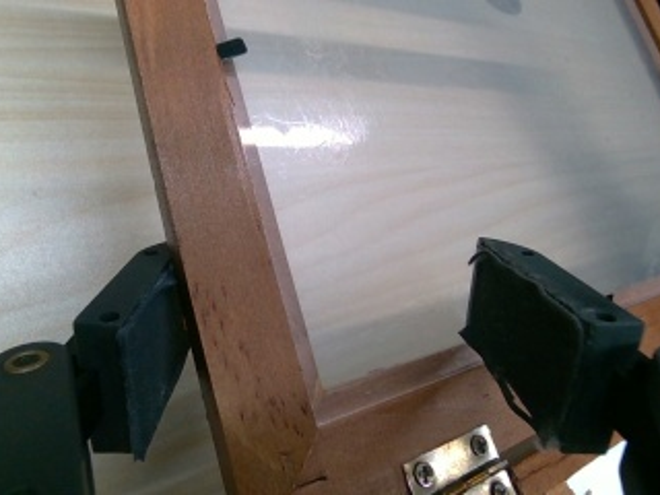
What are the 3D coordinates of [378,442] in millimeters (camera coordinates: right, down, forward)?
(8, 33, 77)

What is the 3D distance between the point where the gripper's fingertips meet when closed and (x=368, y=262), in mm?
54

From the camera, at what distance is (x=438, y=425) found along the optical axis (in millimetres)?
83

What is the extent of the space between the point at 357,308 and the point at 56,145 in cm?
10.8

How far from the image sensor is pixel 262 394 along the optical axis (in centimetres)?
7.4

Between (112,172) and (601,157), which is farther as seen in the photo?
(601,157)

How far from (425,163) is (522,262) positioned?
0.408 feet

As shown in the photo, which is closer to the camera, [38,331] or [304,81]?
[38,331]

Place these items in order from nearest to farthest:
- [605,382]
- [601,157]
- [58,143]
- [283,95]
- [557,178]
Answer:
[605,382]
[58,143]
[283,95]
[557,178]
[601,157]

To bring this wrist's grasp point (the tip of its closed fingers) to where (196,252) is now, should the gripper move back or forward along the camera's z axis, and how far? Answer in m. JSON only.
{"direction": "back", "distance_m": 0.036}

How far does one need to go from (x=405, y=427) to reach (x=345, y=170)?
11.8 cm

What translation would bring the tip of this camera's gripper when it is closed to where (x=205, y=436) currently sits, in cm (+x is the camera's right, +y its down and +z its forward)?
(-3.3, 4.2, 0.1)

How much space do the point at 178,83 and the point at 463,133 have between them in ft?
0.569

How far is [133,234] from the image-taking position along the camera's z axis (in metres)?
0.128

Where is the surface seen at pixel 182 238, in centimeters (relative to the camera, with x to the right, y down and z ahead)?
(-2.6, -0.2, 7.8)

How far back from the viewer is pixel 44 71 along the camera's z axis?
0.445 ft

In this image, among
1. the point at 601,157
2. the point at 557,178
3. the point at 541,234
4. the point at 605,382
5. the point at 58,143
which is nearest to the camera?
the point at 605,382

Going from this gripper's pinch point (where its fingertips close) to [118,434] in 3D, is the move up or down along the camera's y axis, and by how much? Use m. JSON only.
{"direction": "down", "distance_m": 0.020}

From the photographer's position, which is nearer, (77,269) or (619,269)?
(77,269)

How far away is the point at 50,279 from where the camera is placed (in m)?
0.113

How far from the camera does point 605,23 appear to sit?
398 millimetres

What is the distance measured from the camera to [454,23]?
0.905 feet

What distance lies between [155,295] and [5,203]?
7.7 centimetres

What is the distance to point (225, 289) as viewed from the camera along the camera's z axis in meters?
0.078

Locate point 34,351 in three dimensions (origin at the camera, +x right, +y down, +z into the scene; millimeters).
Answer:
(-43, 15, 61)

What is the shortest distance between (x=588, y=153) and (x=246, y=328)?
0.277 m

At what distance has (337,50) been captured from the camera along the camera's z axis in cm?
21.0
